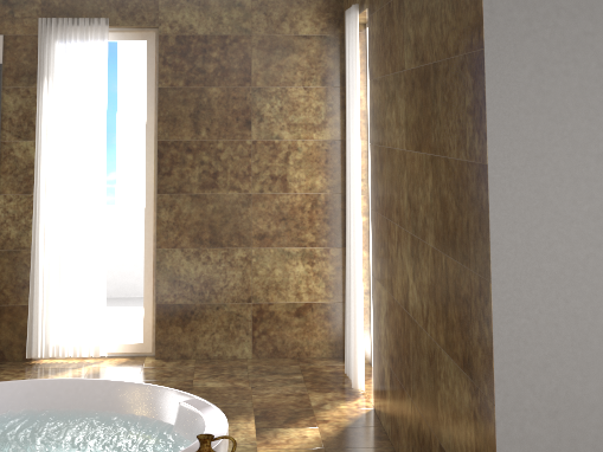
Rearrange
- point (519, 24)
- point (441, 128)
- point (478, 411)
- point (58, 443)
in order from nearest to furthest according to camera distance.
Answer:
point (519, 24), point (478, 411), point (441, 128), point (58, 443)

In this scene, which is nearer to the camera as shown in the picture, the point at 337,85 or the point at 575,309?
the point at 575,309

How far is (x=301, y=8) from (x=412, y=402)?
3.14m

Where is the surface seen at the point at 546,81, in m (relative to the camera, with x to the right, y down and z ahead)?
(0.77, -0.45, 3.21)

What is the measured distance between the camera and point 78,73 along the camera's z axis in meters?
6.81

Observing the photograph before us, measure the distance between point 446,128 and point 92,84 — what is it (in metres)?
3.64

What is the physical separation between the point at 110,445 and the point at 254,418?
0.71 m

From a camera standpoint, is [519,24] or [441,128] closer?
[519,24]

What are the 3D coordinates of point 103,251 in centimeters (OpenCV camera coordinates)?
(-131, 16, 697)

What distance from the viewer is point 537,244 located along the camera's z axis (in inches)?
128

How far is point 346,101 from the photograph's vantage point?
6.49m

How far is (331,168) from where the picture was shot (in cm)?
703

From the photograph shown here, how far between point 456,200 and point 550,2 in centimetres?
81

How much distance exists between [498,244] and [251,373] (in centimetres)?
369

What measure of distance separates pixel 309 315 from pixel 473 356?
3.61 m

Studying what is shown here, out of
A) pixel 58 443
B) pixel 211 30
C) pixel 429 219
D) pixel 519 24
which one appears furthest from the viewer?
pixel 211 30

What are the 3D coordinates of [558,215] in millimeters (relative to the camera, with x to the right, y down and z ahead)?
(790, -38, 3257)

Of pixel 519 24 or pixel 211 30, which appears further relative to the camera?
pixel 211 30

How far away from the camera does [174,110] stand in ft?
22.7

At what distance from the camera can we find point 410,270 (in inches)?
183

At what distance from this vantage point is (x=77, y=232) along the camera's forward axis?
691 centimetres

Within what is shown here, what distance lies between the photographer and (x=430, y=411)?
4.32 m

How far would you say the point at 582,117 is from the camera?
3.23m
